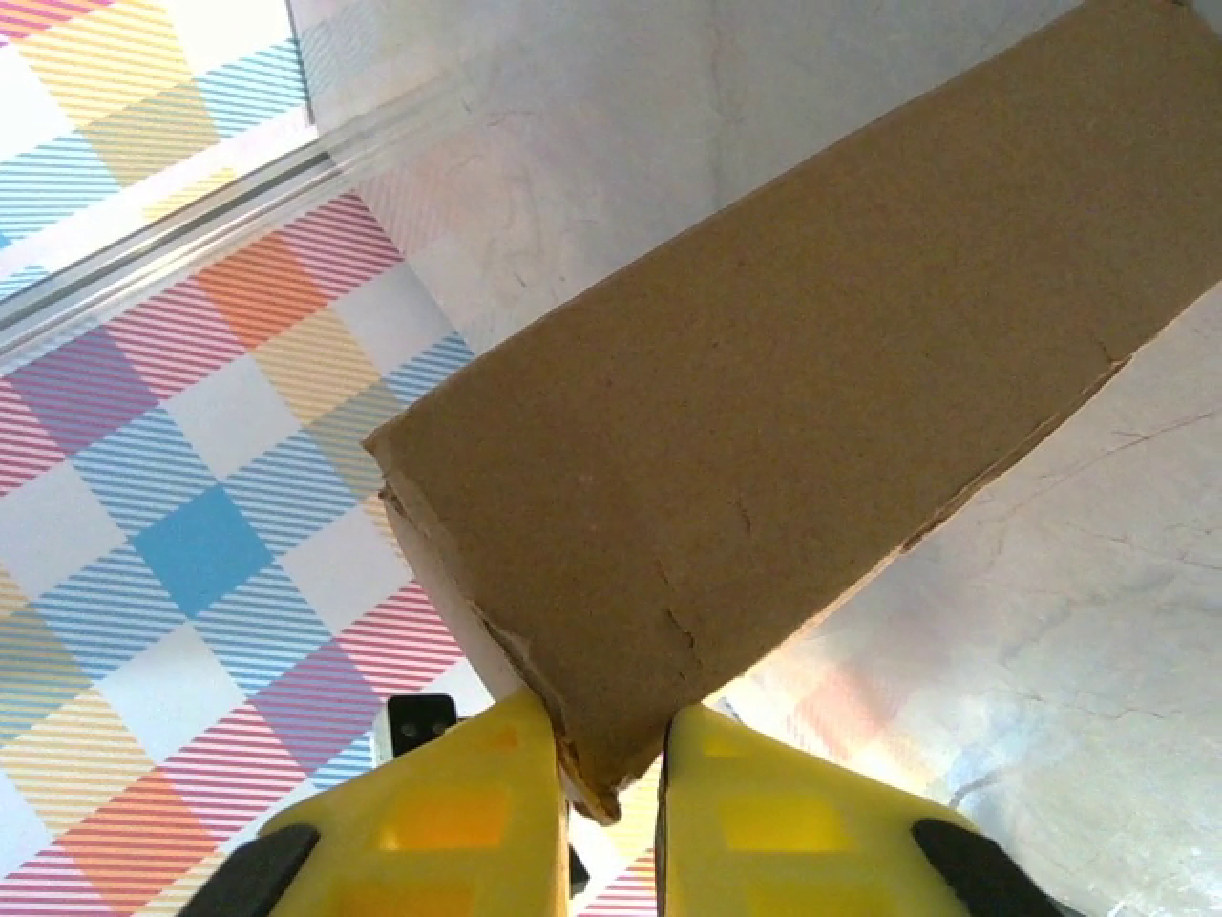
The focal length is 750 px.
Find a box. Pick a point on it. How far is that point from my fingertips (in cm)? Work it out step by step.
Where the fingertips would meet: pixel (614, 744), depth ≈ 9.3 cm
Box: pixel (823, 381), depth ≈ 10.4 cm
Forward = object depth − fingertip depth = 10.4 − 9.3 = 1.1 cm
Right of the fingertips ≈ 2.9 cm
Down from the fingertips ≈ -4.6 cm
Total distance = √(forward² + right² + down²) = √(1.1² + 2.9² + (-4.6)²) = 5.5 cm
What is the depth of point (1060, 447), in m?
0.21
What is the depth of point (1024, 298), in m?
0.11
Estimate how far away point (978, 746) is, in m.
0.35
